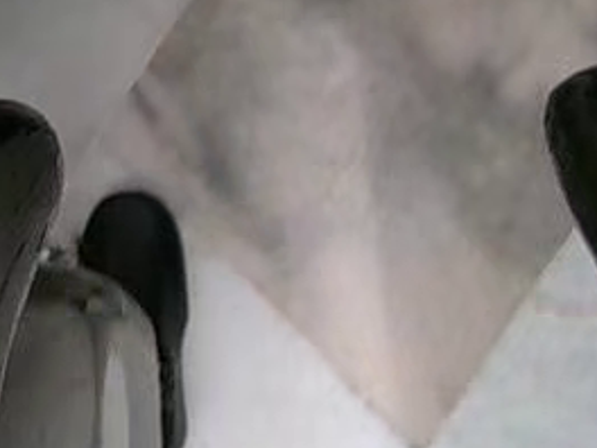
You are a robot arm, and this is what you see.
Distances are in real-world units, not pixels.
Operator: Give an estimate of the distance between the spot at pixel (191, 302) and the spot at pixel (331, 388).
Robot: 4.5 inches
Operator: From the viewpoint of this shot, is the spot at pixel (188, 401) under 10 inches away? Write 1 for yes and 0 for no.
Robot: 0
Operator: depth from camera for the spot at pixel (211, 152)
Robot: 25.0 inches
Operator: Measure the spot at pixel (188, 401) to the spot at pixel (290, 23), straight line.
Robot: 10.8 inches
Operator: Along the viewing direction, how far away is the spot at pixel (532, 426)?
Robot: 26.6 inches
